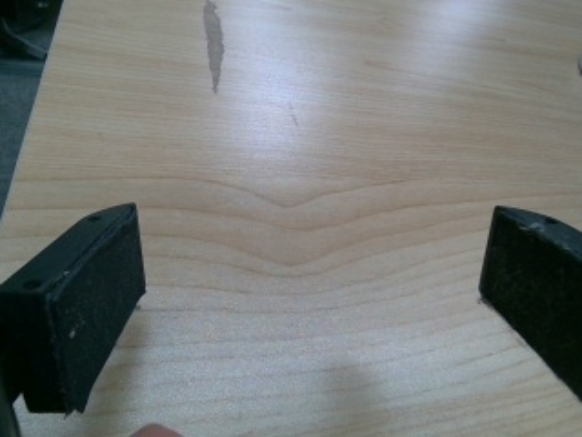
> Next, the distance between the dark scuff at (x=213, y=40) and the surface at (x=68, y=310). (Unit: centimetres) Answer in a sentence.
The estimated distance from the surface at (x=68, y=310) to the dark scuff at (x=213, y=40) is 17.4 centimetres.
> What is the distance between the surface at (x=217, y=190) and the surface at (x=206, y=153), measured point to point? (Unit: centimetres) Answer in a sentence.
The direct distance between the surface at (x=217, y=190) and the surface at (x=206, y=153) works out to 1.9 centimetres.
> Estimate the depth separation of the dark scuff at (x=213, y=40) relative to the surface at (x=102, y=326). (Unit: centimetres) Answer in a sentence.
The front-to-back separation from the surface at (x=102, y=326) back to the dark scuff at (x=213, y=40) is 12.4 centimetres.
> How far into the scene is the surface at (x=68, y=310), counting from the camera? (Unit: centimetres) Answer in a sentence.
From where the picture was taken, the surface at (x=68, y=310) is about 6.5 centimetres away.
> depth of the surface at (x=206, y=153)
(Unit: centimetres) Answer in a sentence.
The surface at (x=206, y=153) lies at roughly 15.2 centimetres from the camera.
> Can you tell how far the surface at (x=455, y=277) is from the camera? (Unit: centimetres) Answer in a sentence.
The surface at (x=455, y=277) is at a depth of 14.6 centimetres.
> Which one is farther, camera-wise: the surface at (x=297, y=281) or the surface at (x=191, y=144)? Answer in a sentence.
For the surface at (x=297, y=281) versus the surface at (x=191, y=144), the deeper object is the surface at (x=191, y=144).
